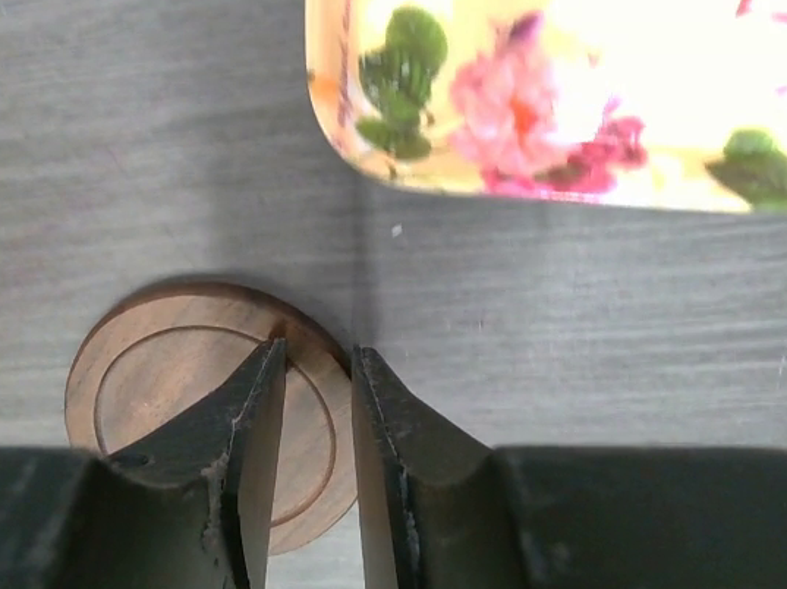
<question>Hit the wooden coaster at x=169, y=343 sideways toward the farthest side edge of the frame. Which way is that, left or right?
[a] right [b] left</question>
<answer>[a] right</answer>
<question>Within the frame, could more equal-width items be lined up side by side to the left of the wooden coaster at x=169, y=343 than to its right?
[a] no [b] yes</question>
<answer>[a] no</answer>
